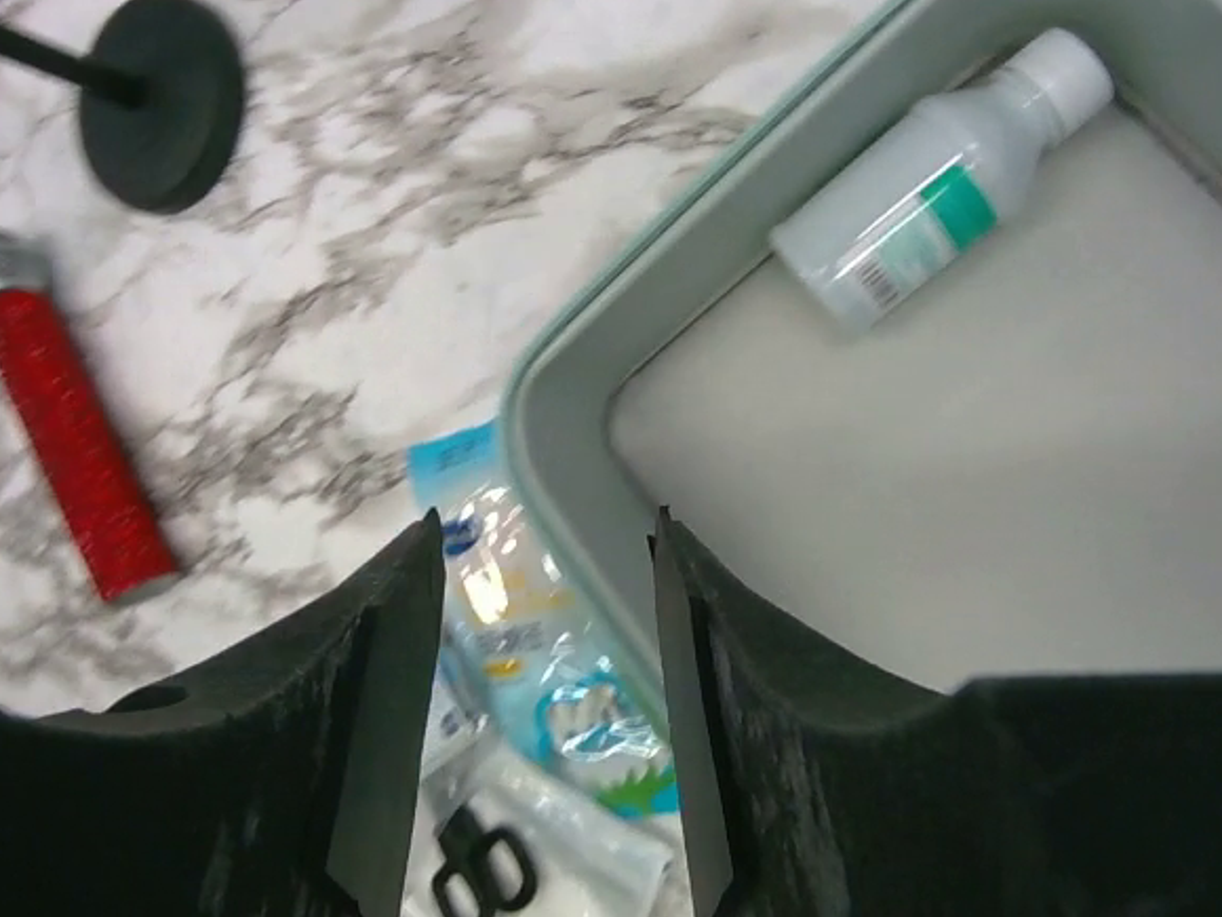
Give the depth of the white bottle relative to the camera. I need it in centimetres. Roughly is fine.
It's 24 cm away.
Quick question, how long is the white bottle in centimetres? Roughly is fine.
close to 11 cm
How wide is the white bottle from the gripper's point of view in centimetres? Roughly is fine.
About 4 cm, judging by the image.
